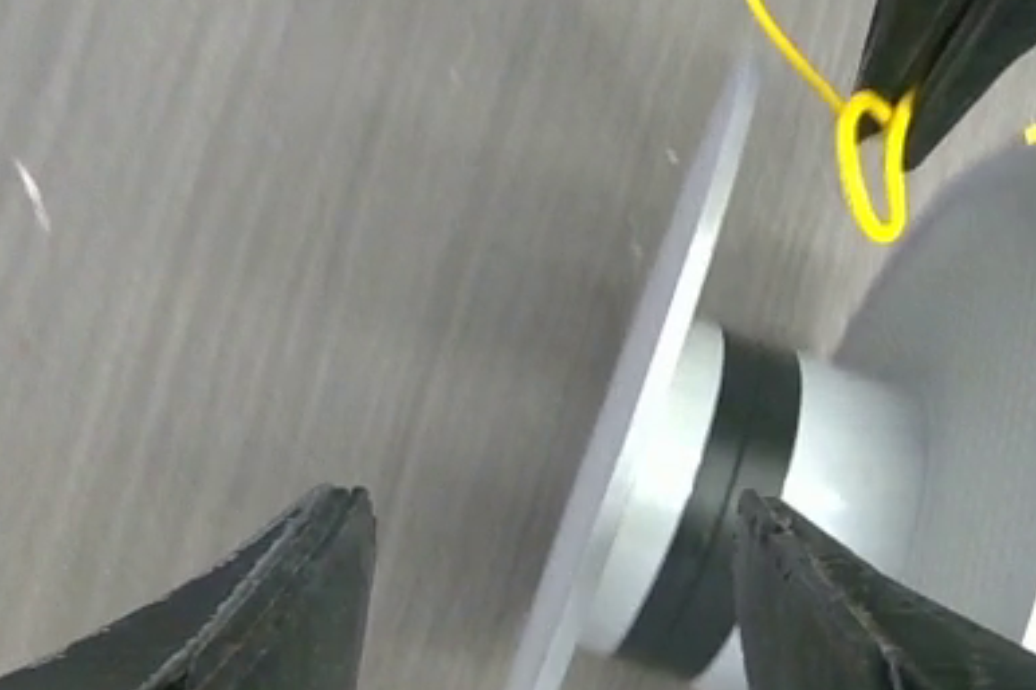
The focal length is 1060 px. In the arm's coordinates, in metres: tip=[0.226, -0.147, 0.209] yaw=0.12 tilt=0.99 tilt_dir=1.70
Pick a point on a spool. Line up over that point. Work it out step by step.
Spool: pixel (938, 441)
Where the gripper would land: (565, 508)
Gap right in the picture ≈ 0.073 m
Gap up in the picture ≈ 0.013 m
Picture right, in the arm's axes = (cos(yaw), sin(yaw)) = (cos(0.12), sin(0.12)) = (0.993, 0.120)
Picture up, in the arm's axes = (-sin(yaw), cos(yaw)) = (-0.120, 0.993)
Move = gap right × picture right + gap up × picture up = 0.073 × (0.993, 0.120) + 0.013 × (-0.120, 0.993) = (0.071, 0.022) m
New position = tip + move = (0.226, -0.147) + (0.071, 0.022) = (0.297, -0.125) m
Length of the move = √(0.071² + 0.022²) = 0.074 m
Lined up before moving (within 0.02 m)? 0.074 ≥ 0.02, so no
